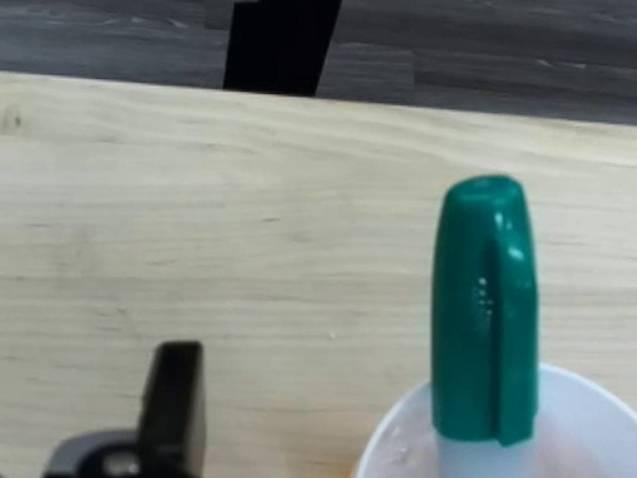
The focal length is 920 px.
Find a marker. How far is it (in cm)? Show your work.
Location: (485, 319)
Opposite edges: (431, 375), (538, 375)
Size in the image = 538 - 431 = 107 px
True size ~ 2.0 cm
Depth = focal length * true size / size in the image = 920 * 2.0 / 107 = 17.2 cm
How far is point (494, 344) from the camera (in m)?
0.173
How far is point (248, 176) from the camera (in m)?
0.300
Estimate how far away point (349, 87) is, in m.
1.426
